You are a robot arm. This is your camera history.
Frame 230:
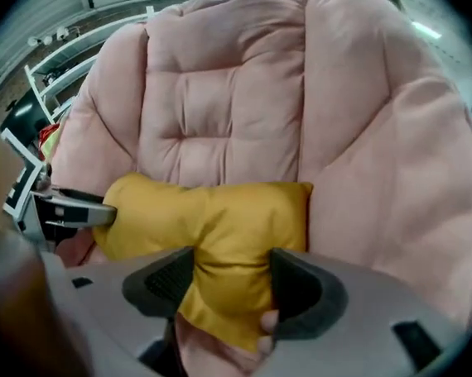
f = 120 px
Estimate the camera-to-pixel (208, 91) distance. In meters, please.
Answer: About 0.190 m
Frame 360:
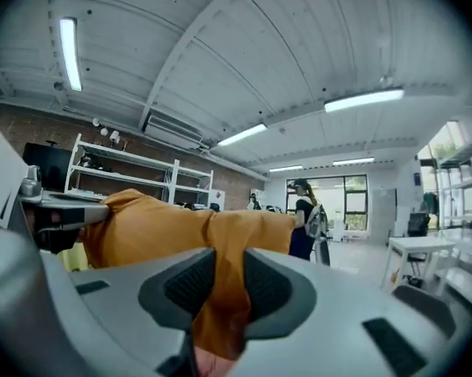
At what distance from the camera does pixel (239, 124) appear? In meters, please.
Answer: About 2.472 m
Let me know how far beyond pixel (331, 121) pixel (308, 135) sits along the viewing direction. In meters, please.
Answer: About 0.642 m
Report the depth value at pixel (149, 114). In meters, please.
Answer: About 1.918 m
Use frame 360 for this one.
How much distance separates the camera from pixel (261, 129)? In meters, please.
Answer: About 2.008 m
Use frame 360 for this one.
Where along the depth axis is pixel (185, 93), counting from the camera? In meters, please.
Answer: About 1.629 m
